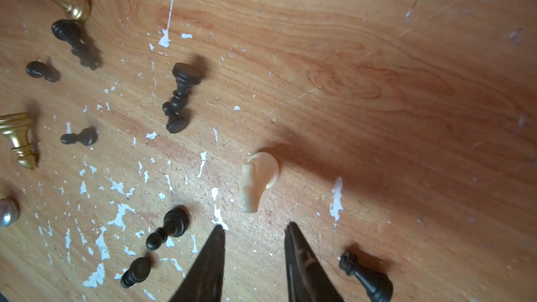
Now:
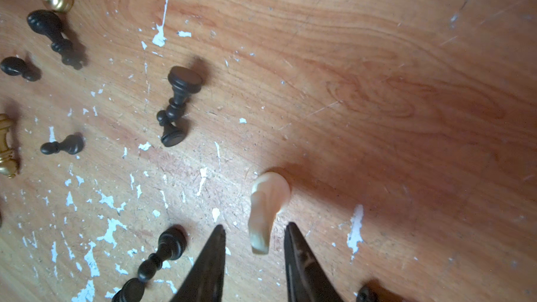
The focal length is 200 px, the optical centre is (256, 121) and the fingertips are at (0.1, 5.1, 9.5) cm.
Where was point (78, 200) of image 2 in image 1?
[91, 188]
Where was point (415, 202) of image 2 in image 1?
[386, 172]
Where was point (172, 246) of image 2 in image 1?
[176, 223]
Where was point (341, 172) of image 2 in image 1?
[322, 149]
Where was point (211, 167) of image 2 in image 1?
[210, 151]
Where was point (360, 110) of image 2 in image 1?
[335, 94]
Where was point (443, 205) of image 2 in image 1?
[409, 172]
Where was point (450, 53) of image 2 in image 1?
[407, 43]
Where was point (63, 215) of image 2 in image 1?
[77, 203]
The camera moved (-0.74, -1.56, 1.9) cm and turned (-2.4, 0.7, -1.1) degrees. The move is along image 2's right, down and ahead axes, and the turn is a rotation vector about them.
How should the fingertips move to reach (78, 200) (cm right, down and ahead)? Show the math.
Same point in image 1: (91, 188)
Lens distortion: small
Corrected for the turn = (91, 188) rotated by (2.4, -0.7, 1.1) degrees = (88, 176)
Disparity in y = 176 - 200 = -24 px
Pixels from centre = 176 - 121 = 55 px
Depth = (focal length * move down - pixels from centre * move ahead) / disparity = (200 * (-1.56) - 55 * 1.9) / (-24) = (-312 - 104.5) / (-24) = -416.5 / (-24) = 17.4 cm
Right of the camera: about -15.5 cm
Down from the camera: about 6.4 cm
From the fingertips = (right, down, depth) - fingertips = (-15.5, 6.4, 17.4) - (0.1, 5.1, 9.5) = (-15.6, 1.3, 7.9) cm
Between the fingers? no
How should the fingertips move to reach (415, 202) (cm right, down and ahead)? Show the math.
Same point in image 1: (386, 172)
Lens distortion: small
Corrected for the turn = (386, 172) rotated by (2.4, -0.7, 1.1) degrees = (380, 165)
Disparity in y = 165 - 202 = -37 px
Pixels from centre = 165 - 121 = 44 px
Depth = (focal length * move down - pixels from centre * move ahead) / disparity = (200 * (-1.56) - 44 * 1.9) / (-37) = (-312 - 83.6) / (-37) = -395.6 / (-37) = 10.7 cm
Right of the camera: about 8.6 cm
Down from the camera: about 4.1 cm
From the fingertips = (right, down, depth) - fingertips = (8.6, 4.1, 10.7) - (0.1, 5.1, 9.5) = (8.5, -1.0, 1.2) cm
Between the fingers? no
